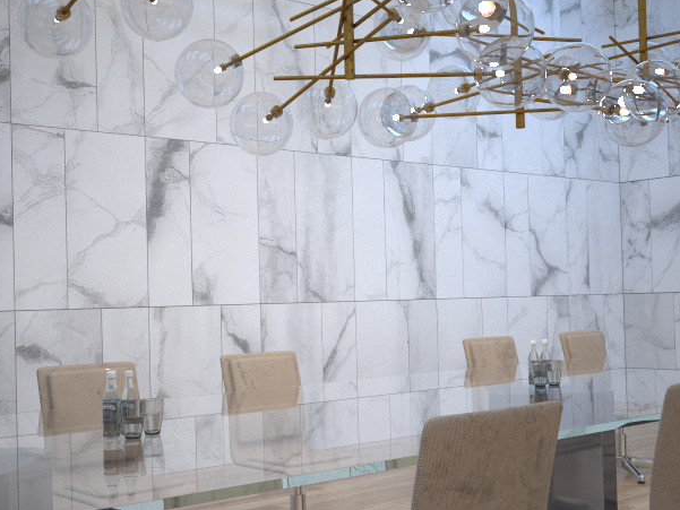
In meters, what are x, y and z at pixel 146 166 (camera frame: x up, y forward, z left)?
(0.64, 7.38, 1.41)

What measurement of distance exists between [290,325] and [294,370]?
2.72 metres

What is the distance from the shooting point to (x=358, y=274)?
866 centimetres

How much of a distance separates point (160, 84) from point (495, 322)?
4135mm

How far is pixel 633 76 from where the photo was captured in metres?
4.48

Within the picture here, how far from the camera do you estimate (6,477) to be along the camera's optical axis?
2.55m

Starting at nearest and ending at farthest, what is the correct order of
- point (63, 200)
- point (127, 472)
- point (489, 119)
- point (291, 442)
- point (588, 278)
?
point (127, 472) < point (291, 442) < point (63, 200) < point (489, 119) < point (588, 278)

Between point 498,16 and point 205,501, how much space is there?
2.06 meters

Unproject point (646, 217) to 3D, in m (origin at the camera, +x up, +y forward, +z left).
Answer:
(0.41, 11.00, -3.37)

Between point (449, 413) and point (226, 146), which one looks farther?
point (226, 146)

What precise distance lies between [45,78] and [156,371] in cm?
221

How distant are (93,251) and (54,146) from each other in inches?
30.2

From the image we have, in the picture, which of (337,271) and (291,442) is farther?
(337,271)

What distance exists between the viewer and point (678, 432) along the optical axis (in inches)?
116

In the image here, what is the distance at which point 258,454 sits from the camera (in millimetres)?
2826

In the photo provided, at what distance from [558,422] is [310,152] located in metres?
6.03

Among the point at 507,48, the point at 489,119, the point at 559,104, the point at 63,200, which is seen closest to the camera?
the point at 507,48

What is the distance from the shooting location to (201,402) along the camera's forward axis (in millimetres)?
4377

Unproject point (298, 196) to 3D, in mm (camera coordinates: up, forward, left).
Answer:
(483, 8284, 344)

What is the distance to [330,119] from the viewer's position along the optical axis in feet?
14.7

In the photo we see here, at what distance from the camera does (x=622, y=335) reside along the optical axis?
11166 millimetres

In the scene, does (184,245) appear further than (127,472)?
Yes

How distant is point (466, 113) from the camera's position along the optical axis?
4.69 meters
